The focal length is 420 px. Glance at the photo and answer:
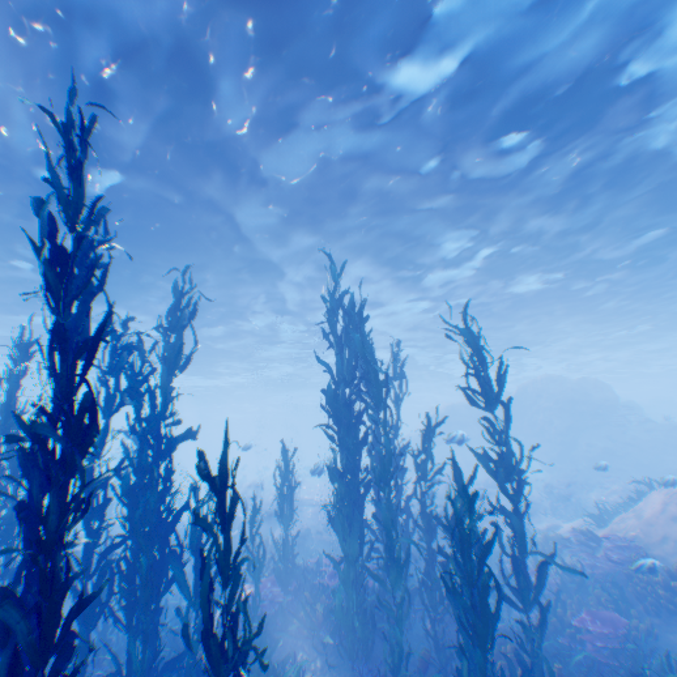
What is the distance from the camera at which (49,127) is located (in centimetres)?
1015

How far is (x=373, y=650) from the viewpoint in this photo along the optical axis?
25.3 ft

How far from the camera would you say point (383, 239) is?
16.4 m

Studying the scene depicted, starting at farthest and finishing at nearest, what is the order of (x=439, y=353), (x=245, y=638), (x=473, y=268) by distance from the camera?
(x=439, y=353)
(x=473, y=268)
(x=245, y=638)

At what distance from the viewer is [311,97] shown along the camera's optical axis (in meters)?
9.86

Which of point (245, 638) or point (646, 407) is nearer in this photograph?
point (245, 638)

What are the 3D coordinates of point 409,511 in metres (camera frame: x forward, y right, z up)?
(10.14, 1.75, -4.29)

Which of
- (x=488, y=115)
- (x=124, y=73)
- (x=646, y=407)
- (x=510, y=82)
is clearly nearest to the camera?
(x=124, y=73)

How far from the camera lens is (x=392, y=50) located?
890 centimetres

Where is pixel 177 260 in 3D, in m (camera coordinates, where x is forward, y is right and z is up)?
(17.02, -6.58, 3.12)

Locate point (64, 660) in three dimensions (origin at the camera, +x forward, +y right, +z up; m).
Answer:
(3.45, -2.40, -2.82)

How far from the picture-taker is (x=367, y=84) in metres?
9.63

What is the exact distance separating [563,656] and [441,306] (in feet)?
58.7

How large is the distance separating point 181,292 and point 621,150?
41.4 ft

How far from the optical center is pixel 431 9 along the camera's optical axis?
8176 millimetres

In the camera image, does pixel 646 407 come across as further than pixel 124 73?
Yes

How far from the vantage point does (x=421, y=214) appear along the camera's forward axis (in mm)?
14894

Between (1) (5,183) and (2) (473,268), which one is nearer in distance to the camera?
(1) (5,183)

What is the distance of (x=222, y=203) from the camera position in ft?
44.3

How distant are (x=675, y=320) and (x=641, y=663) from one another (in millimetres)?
29774

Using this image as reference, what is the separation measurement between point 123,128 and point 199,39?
10.7 feet

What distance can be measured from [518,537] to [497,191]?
1080 centimetres

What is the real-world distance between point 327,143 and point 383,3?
361cm
